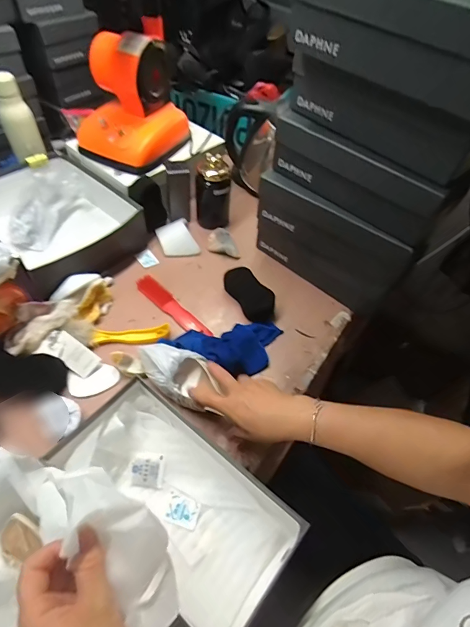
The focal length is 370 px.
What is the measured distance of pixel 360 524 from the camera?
0.57 meters

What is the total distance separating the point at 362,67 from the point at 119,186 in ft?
1.64

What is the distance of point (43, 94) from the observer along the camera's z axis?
931 millimetres

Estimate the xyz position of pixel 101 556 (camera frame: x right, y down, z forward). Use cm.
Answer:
(-10.5, 19.1, 29.4)

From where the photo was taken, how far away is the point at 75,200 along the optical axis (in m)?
0.84

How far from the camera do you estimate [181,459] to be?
0.53 meters

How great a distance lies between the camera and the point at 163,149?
82.3 centimetres

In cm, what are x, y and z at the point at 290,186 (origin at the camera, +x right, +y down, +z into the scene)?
(9.9, -22.7, 66.7)

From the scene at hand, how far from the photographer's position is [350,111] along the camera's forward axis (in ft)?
1.80

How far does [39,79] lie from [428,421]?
109.0 cm

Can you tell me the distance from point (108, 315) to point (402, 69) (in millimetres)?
590

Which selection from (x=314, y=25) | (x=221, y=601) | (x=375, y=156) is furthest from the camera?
(x=375, y=156)

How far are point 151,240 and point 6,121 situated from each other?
0.40 metres

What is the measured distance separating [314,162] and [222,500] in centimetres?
53.7

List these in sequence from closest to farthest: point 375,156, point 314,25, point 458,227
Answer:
point 314,25 → point 375,156 → point 458,227

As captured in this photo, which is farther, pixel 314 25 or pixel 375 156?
pixel 375 156

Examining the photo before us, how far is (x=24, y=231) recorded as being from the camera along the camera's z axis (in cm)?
75.4

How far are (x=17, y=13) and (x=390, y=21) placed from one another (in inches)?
31.61

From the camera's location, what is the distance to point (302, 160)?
0.63 m

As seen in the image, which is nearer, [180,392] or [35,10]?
[180,392]

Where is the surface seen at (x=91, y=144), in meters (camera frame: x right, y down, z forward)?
(-0.302, -0.354, 0.785)

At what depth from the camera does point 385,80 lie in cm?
48.5

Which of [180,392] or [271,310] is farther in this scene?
[271,310]
